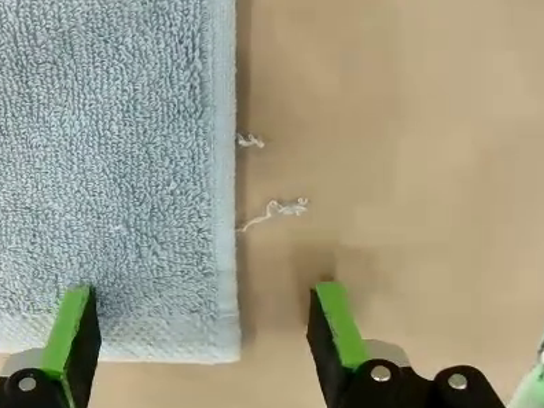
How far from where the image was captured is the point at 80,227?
13.8 centimetres

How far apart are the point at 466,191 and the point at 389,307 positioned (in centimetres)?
4.4

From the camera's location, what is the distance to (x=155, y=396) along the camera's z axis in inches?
6.64

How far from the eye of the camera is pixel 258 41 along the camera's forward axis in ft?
0.392

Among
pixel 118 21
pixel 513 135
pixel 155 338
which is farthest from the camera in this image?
pixel 155 338

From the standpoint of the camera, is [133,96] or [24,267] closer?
[133,96]

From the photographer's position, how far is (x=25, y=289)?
0.479 feet

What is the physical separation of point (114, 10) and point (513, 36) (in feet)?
0.352

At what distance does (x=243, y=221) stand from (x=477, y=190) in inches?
2.77

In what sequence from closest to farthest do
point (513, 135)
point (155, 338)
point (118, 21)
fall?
point (118, 21), point (513, 135), point (155, 338)

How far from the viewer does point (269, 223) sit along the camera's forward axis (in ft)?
0.463

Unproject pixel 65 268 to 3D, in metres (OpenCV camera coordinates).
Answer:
(-0.063, 0.021, 0.144)

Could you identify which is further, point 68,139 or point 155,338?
point 155,338

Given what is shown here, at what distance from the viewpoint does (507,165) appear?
0.455 ft

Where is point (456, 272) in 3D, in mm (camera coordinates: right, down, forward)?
(60, 23, 153)

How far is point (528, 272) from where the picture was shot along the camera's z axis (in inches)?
6.15

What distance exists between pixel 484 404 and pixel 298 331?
0.075 m

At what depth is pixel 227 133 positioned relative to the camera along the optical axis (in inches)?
5.07

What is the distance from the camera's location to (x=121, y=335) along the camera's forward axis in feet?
0.510

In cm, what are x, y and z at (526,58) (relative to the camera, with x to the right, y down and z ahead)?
(7.4, -3.9, 12.5)

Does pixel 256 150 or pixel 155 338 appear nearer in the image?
pixel 256 150

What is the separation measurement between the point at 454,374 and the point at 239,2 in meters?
0.101
